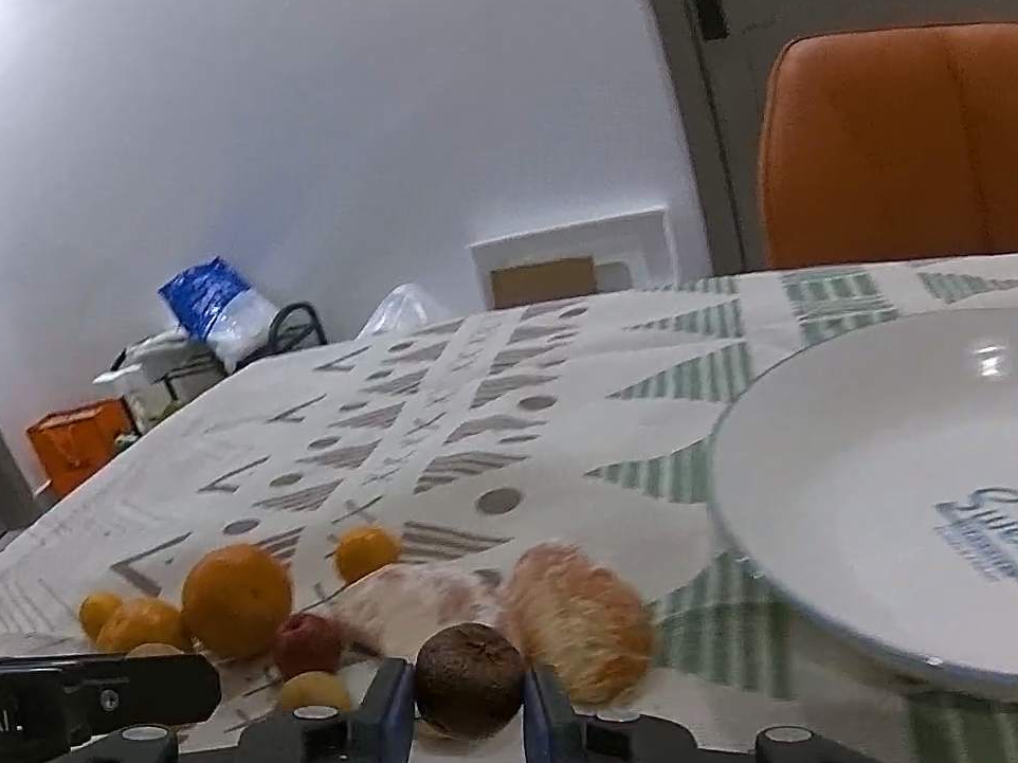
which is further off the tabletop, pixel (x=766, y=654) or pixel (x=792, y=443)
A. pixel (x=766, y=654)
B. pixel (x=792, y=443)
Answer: B
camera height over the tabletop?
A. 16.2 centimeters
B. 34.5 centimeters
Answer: A
